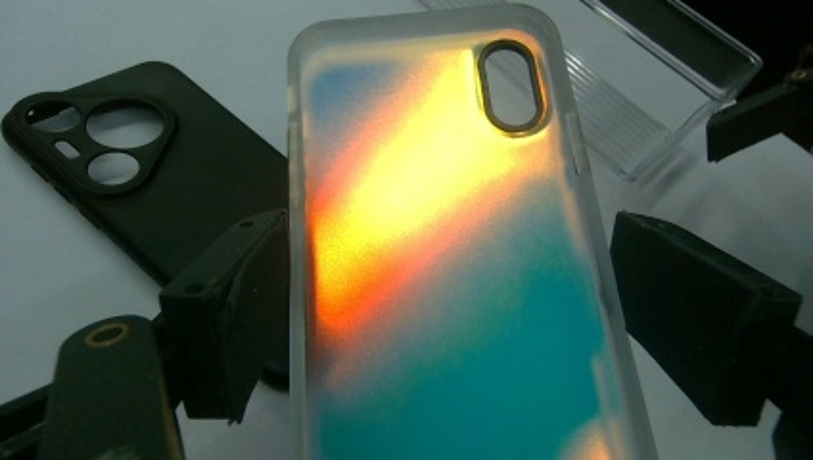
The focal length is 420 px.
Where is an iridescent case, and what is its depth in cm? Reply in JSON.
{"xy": [461, 359], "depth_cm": 8.2}
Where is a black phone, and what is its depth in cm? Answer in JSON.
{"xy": [167, 183], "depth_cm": 17.0}
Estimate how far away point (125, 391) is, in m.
0.05
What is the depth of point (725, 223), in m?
0.29
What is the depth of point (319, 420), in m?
0.08
